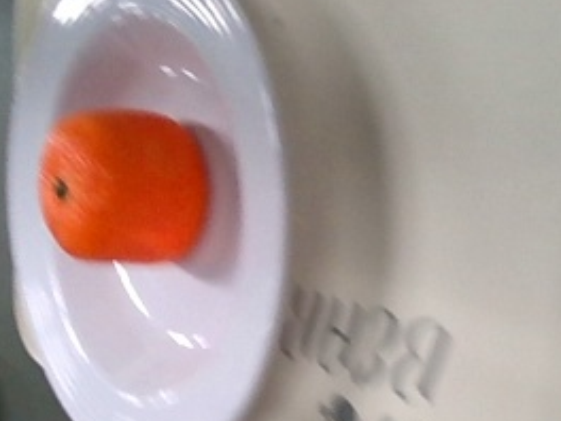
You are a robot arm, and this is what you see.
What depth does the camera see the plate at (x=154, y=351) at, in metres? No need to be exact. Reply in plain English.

Along the camera's viewing axis, the plate at (x=154, y=351) is 0.37 metres out.

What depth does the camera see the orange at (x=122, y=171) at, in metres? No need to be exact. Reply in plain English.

Along the camera's viewing axis, the orange at (x=122, y=171) is 0.32 metres out.

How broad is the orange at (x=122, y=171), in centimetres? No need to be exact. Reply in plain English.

The width across the orange at (x=122, y=171) works out to 7 centimetres.

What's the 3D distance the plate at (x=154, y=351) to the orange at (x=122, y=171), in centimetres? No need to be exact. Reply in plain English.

Measured point to point, the plate at (x=154, y=351) and the orange at (x=122, y=171) are 9 centimetres apart.

